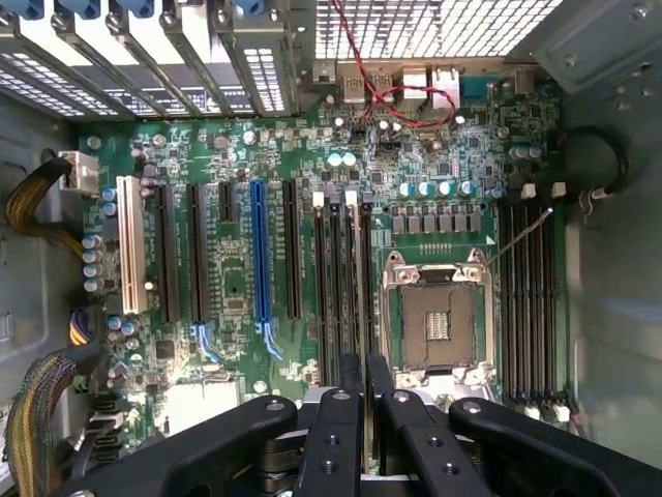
The spot at pixel <161, 215> to the motherboard at <239, 279>, how far?
64 millimetres
What's the camera's distance to the socket at <438, 323>?
277 millimetres
Estimate depth: the motherboard at <239, 279>.
272 millimetres
Give me the depth of the spot at pixel <121, 157>.
266 millimetres
